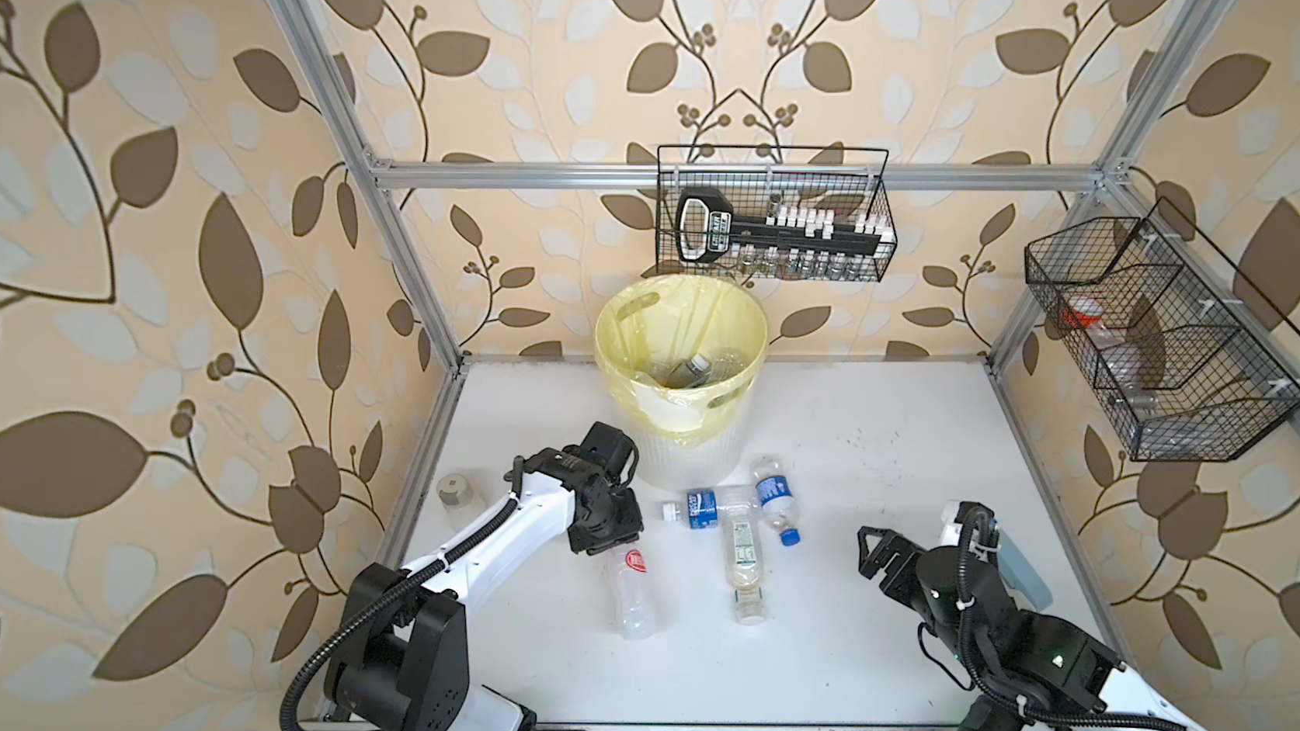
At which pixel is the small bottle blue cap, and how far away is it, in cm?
(775, 495), 95.5 cm
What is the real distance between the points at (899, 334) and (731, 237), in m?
0.529
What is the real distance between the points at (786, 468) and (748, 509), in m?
0.124
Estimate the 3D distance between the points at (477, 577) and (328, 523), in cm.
53.0
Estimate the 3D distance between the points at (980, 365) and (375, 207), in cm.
120.0
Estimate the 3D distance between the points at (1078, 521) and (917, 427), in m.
0.312
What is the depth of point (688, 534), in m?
0.952
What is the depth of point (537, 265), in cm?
108.1
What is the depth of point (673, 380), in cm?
103.6
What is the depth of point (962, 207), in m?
0.989
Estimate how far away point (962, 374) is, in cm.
121.2
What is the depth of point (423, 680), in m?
0.427
